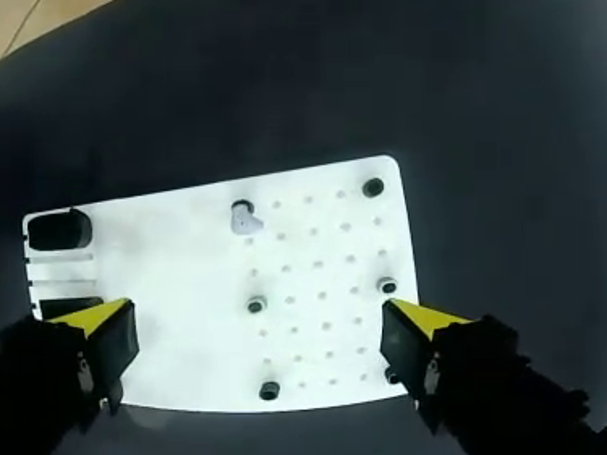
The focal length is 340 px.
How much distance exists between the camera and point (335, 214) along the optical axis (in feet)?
0.68

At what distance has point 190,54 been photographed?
0.22m

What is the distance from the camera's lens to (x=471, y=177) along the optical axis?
0.21 metres

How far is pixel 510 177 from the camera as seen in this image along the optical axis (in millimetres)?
207

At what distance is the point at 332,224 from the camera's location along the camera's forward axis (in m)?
0.21

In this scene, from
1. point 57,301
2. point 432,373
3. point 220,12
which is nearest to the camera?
point 432,373

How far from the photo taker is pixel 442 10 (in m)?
0.21

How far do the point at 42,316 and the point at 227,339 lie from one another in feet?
0.46

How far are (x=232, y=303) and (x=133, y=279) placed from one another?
7.2cm

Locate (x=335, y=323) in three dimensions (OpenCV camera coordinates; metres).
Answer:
(0.021, 0.060, 0.208)

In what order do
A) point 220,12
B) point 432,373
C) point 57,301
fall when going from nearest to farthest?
point 432,373 < point 57,301 < point 220,12

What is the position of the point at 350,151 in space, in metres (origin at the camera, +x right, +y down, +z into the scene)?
(0.030, -0.048, 0.213)

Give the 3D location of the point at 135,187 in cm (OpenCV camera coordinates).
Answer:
(-11.9, -2.7, 22.1)

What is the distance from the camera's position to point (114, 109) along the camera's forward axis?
0.22 meters

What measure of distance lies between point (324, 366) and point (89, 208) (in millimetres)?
199

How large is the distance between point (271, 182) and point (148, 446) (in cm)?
23.7

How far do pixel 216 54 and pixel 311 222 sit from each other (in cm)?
13.9

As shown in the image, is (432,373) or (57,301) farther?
(57,301)

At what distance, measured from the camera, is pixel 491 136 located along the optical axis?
0.682 feet

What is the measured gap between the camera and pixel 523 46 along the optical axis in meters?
0.21

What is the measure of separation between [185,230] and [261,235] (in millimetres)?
50

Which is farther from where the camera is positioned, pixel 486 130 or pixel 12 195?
pixel 12 195

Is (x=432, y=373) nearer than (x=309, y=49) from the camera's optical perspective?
Yes
